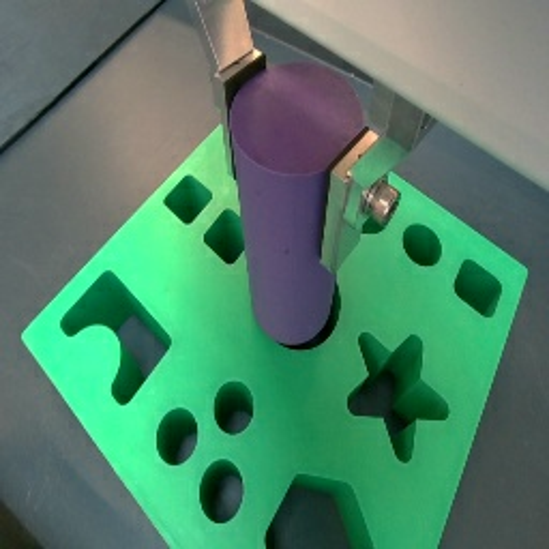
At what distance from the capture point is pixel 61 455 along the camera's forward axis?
218mm

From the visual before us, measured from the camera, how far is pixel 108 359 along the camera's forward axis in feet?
0.634

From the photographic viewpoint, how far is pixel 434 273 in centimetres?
22.0

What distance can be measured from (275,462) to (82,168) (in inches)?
10.85

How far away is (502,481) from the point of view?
218 mm

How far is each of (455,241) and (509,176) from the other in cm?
15.2

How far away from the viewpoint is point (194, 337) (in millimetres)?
199

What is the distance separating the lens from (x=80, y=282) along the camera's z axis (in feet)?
0.698

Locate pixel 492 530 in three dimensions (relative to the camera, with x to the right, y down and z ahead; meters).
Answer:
(0.139, 0.120, 0.206)

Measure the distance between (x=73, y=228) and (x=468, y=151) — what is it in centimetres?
38.2

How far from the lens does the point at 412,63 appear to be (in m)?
0.069

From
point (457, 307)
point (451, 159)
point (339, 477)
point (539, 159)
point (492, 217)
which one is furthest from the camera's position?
point (451, 159)

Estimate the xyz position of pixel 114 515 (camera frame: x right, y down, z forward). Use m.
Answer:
(-0.095, 0.112, 0.205)

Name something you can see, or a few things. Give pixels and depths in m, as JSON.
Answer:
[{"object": "star", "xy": [397, 387], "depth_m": 0.234}]

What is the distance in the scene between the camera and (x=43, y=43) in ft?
1.133

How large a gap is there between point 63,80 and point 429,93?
1.326 ft

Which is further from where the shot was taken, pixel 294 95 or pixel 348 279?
pixel 348 279

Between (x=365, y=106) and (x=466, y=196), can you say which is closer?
(x=466, y=196)
